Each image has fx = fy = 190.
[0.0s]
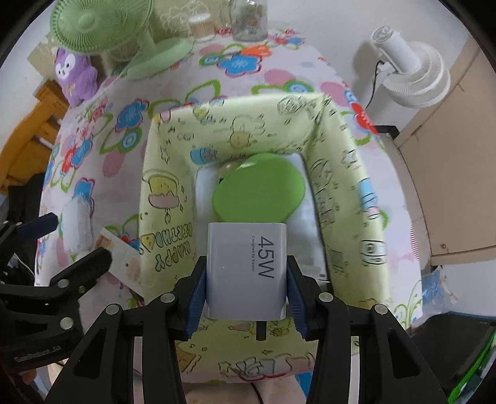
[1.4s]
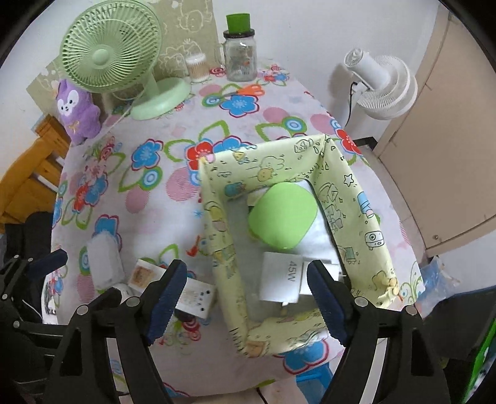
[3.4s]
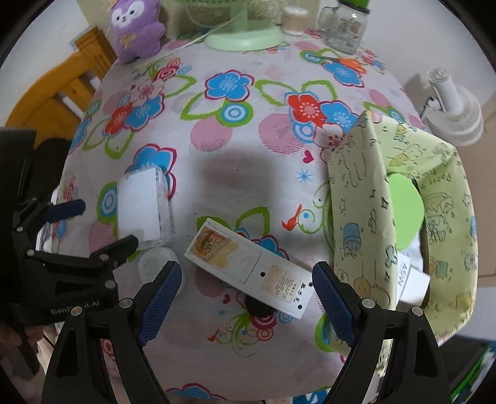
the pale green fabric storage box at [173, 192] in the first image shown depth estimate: 6.0 inches.
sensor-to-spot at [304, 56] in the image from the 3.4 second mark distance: 10.5 inches.
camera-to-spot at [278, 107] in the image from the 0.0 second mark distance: 5.4 inches.
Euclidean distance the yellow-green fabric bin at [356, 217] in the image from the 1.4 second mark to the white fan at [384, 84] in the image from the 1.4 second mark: 24.5 inches.
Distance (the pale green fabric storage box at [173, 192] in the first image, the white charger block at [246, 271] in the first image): 3.8 inches.
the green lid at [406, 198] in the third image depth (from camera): 6.5 inches.
